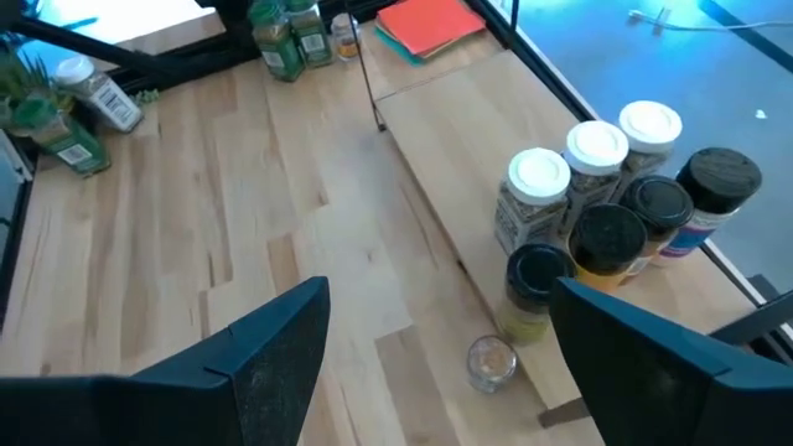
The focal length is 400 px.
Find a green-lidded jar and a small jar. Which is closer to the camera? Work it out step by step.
Green-lidded jar: at (279, 30), depth ≈ 55.9 cm
Small jar: at (533, 187), depth ≈ 29.2 cm
Comparison: 29.2 < 55.9
Closer to the camera: small jar
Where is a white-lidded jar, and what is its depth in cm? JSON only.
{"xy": [596, 153], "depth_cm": 30.0}
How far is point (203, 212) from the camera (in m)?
0.51
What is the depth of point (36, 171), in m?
0.59
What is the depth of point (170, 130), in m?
0.60
